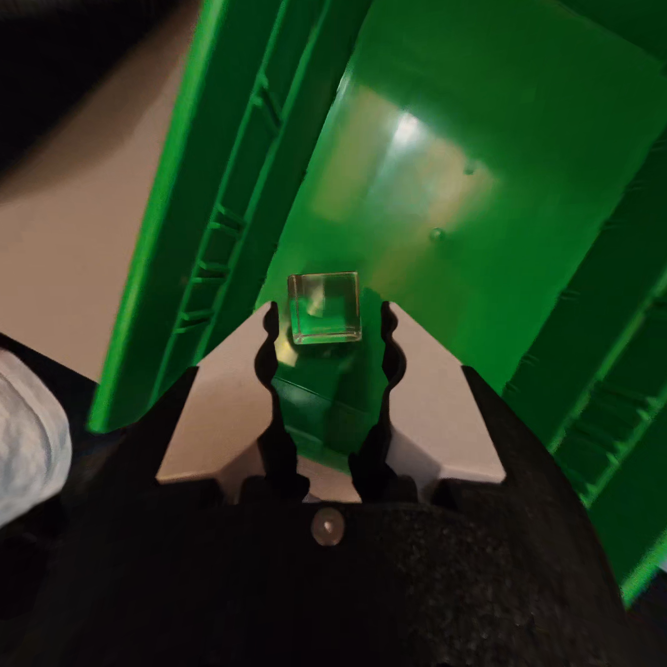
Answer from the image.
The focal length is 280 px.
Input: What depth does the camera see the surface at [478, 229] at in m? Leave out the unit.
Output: 0.176
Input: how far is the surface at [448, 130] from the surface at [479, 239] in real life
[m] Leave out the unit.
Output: 0.066
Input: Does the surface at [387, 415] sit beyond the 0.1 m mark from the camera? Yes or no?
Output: No.
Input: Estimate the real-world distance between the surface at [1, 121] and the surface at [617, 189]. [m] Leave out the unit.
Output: 0.350
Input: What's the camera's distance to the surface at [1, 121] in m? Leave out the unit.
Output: 0.149
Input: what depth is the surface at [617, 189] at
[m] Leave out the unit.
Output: 0.169
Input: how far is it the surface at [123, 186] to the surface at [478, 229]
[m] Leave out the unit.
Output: 0.229
